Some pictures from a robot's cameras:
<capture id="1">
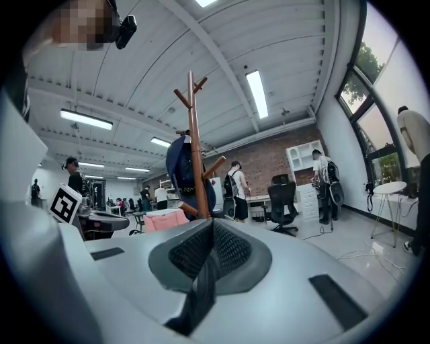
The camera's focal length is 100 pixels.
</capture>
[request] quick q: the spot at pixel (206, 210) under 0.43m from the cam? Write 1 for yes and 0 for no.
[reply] 1
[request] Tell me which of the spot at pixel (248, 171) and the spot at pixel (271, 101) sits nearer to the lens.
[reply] The spot at pixel (271, 101)
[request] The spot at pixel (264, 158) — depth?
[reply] 2.95m
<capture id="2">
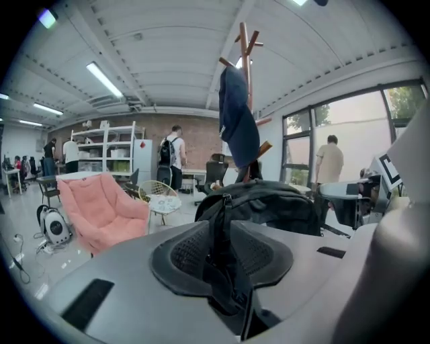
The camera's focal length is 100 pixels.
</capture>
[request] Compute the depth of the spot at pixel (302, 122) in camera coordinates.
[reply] 1.99m
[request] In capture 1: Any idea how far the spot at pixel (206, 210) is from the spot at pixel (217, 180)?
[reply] 2.83m
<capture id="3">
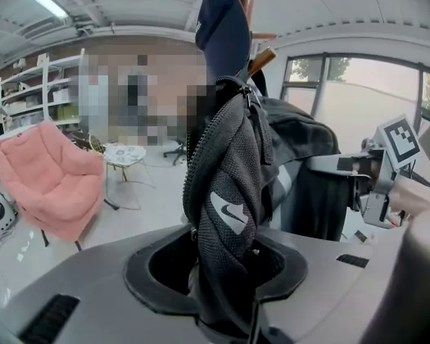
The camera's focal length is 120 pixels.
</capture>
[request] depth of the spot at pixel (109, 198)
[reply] 1.07m
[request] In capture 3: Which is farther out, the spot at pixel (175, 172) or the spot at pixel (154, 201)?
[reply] The spot at pixel (175, 172)
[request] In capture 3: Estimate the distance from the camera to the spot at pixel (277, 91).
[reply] 2.35m
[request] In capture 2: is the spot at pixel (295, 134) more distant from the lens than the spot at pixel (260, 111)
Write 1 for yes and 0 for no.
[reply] 0
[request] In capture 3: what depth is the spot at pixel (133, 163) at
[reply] 0.94m
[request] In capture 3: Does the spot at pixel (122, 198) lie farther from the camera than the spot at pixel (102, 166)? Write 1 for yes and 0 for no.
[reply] 1
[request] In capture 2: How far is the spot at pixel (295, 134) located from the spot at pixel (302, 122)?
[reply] 0.37m
